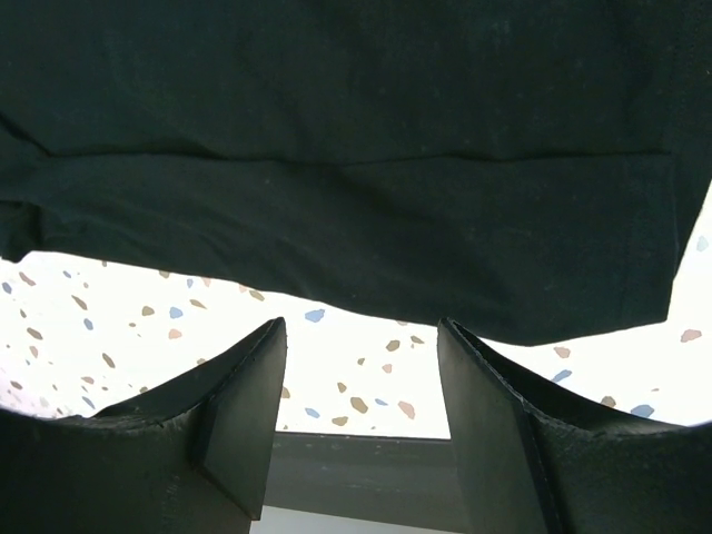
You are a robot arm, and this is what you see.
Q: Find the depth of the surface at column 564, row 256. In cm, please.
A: 23.6 centimetres
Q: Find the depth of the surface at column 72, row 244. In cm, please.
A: 36.2 centimetres
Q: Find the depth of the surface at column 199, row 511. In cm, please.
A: 7.3 centimetres
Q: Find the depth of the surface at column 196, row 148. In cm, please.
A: 28.0 centimetres
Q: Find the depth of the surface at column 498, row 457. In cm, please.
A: 8.1 centimetres
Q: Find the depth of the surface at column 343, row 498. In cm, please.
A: 42.3 centimetres
